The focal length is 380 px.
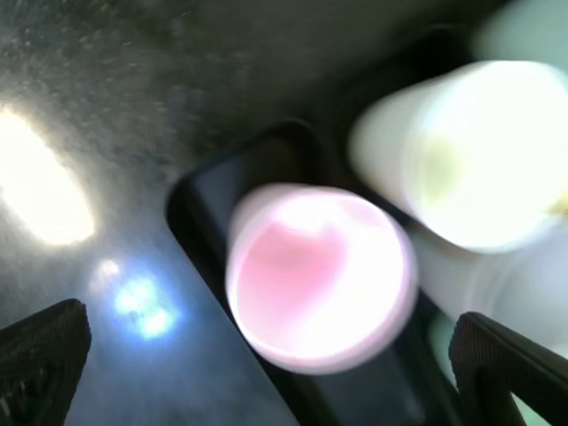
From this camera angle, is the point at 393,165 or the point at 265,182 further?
the point at 265,182

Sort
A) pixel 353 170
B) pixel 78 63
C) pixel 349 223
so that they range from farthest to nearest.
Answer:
pixel 353 170 → pixel 78 63 → pixel 349 223

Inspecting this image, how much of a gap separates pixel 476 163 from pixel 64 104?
0.684ft

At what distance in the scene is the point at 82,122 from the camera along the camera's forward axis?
0.657ft

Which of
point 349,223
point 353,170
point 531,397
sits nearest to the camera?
point 531,397

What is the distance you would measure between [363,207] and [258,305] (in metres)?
0.059

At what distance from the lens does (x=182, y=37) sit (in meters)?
0.206

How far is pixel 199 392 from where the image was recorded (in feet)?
0.809

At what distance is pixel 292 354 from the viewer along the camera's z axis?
0.532 ft

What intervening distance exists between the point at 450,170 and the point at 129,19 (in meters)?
0.177

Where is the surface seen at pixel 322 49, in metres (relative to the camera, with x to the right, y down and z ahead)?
(0.022, -0.097, 0.230)

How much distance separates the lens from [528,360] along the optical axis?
7.6 centimetres

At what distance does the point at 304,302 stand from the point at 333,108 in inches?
4.97

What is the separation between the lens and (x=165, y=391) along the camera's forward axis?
9.48 inches

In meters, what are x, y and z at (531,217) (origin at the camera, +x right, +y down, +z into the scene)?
(0.111, 0.002, 0.183)

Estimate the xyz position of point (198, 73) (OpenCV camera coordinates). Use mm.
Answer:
(-49, -79, 213)

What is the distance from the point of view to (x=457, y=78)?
0.544ft

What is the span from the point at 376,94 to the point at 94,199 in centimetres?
18.3

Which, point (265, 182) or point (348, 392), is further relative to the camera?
point (348, 392)

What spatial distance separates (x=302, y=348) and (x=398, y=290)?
0.155ft

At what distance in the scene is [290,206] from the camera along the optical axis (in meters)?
0.152

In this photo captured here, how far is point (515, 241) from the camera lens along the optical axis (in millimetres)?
179

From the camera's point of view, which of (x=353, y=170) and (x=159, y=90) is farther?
(x=353, y=170)
